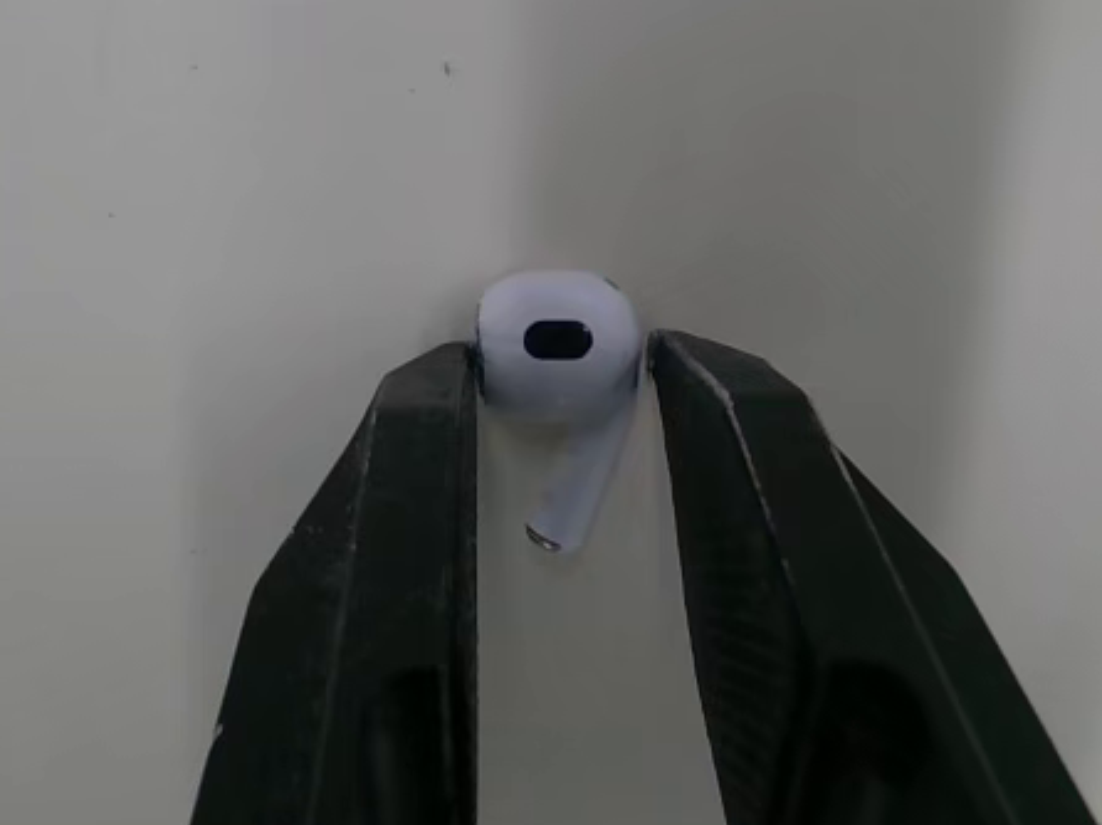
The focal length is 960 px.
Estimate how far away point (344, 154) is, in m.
0.096
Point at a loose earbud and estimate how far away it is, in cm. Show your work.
Position in the image: (557, 344)
Edges: (559, 272), (559, 552)
Apparent size = 552 - 272 = 280 px
Real size: about 3.0 cm
Depth = focal length * real size / apparent size = 960 * 3.0 / 280 = 10.3 cm
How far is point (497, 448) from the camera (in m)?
0.100
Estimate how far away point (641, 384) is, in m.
0.098
